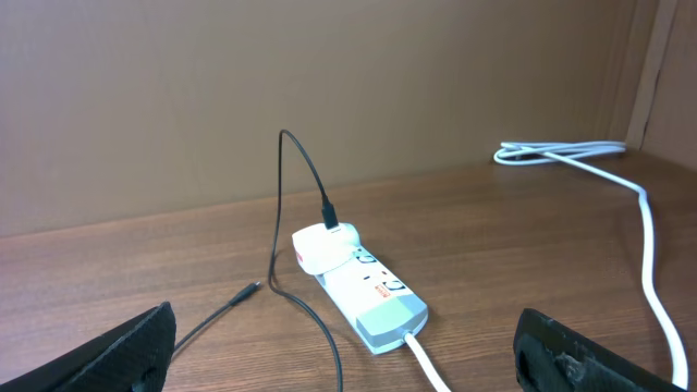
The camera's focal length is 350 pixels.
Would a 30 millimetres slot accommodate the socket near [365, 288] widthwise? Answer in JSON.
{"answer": false}
